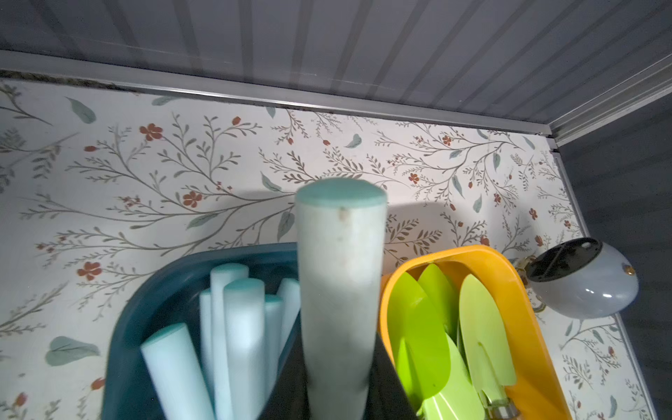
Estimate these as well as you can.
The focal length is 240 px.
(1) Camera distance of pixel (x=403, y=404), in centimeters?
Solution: It's about 6.1 cm away.
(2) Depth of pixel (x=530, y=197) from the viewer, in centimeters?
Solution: Around 37.2 cm.
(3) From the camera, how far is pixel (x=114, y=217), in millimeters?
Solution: Looks like 204 mm.
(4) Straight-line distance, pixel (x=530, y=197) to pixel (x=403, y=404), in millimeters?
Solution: roughly 430 mm
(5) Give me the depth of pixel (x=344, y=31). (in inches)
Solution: About 10.1 in.
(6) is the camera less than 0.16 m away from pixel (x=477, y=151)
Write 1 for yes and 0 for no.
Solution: 0
